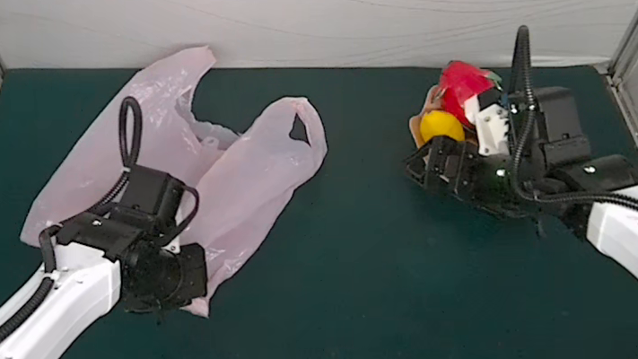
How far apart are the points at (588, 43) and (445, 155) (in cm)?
64.8
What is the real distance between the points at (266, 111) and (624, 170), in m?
0.574
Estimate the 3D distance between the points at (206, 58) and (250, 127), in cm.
17.4
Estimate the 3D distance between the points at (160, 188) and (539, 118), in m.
0.399
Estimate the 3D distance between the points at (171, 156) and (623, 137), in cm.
79.1
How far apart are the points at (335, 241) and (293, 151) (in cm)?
15.5
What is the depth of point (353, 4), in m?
1.175
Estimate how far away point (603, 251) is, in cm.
60.1
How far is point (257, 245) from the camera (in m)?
0.968
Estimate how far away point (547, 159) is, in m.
0.665
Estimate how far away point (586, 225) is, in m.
0.608
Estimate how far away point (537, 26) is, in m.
1.213
